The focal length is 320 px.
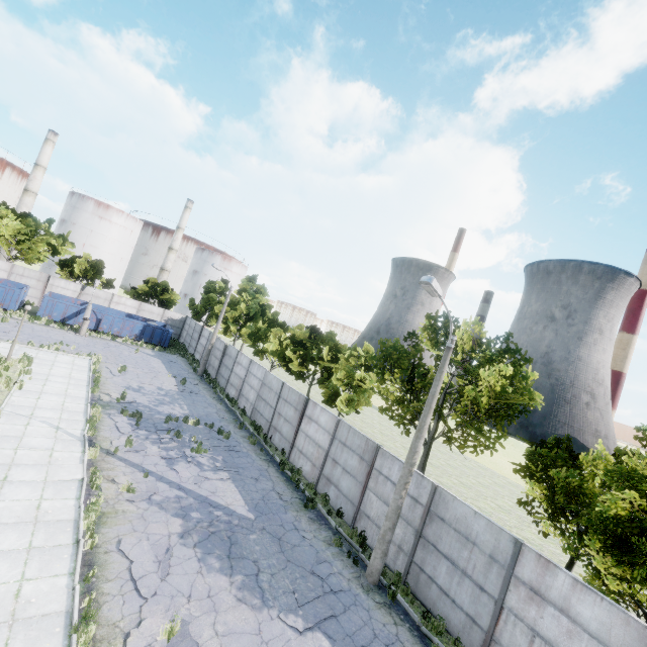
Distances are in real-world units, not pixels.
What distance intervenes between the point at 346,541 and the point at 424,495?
3.81m

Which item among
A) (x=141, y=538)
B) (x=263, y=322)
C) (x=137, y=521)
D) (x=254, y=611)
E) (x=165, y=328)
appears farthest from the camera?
(x=263, y=322)

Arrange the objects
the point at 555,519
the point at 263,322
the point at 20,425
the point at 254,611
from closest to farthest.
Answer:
1. the point at 254,611
2. the point at 555,519
3. the point at 20,425
4. the point at 263,322

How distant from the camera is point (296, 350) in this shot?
2580 cm

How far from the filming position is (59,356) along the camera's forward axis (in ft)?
73.7

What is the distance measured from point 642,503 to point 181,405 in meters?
21.9

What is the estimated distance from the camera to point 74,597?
23.7 feet

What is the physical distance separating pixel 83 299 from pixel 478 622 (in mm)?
44484

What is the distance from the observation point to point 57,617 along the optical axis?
269 inches

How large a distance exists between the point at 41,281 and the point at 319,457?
123 feet

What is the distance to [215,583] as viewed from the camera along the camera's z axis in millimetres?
8969

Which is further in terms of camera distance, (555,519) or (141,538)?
(555,519)

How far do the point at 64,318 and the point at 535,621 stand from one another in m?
39.1

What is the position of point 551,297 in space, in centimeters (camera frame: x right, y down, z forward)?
(5585, -632, 7925)

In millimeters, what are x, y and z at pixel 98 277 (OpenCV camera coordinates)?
(-29116, -5954, 41875)

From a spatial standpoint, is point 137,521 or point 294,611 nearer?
point 294,611

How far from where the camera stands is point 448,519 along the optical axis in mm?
11062

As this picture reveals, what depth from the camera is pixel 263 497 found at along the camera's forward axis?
14.0m

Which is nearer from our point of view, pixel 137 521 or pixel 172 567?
pixel 172 567

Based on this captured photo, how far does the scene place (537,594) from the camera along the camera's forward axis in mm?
8766

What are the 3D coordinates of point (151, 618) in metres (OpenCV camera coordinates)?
(-3.94, 6.73, 7.39)

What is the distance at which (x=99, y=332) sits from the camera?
32.8 m

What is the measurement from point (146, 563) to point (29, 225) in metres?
42.3
